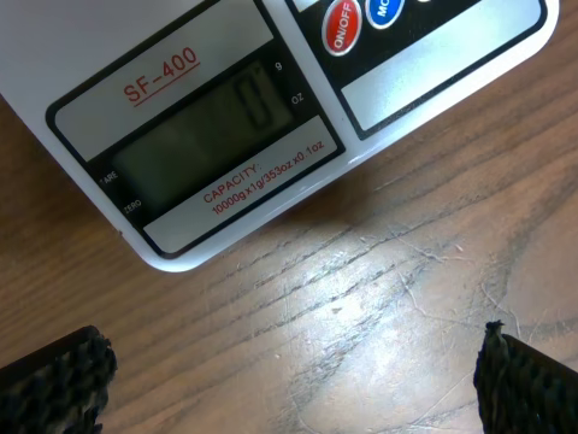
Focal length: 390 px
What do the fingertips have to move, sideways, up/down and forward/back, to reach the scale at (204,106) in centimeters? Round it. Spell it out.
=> left three centimetres, then up five centimetres, then forward four centimetres
